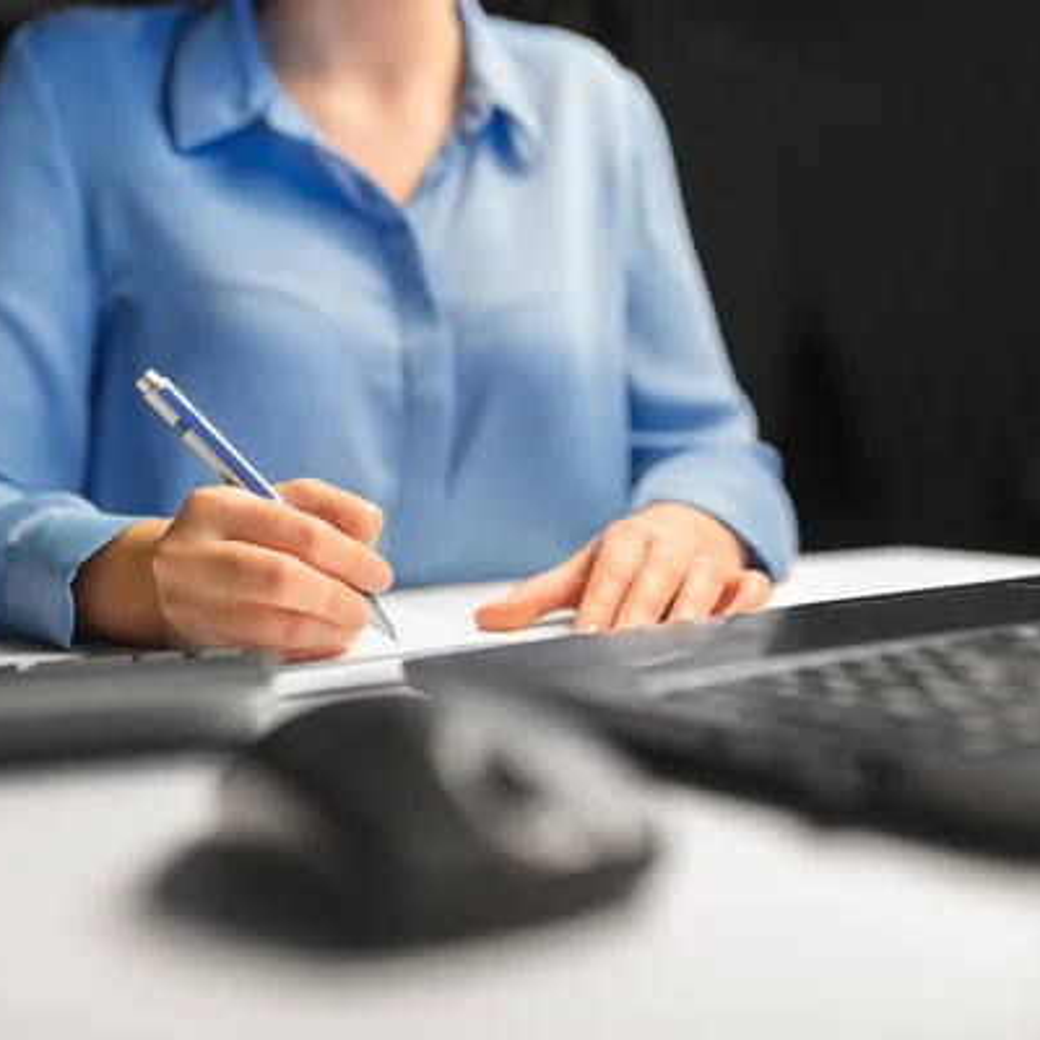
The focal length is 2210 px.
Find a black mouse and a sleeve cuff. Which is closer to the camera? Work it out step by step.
Black mouse: at (440, 812), depth ≈ 50.5 cm
Sleeve cuff: at (53, 568), depth ≈ 86.7 cm
Compare the depths: 50.5 < 86.7
Answer: black mouse
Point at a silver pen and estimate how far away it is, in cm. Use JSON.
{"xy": [224, 458], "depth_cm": 83.9}
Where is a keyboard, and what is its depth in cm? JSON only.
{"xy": [965, 685], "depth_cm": 62.3}
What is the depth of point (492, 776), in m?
0.52
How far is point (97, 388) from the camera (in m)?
1.15
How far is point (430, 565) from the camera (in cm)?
117.2
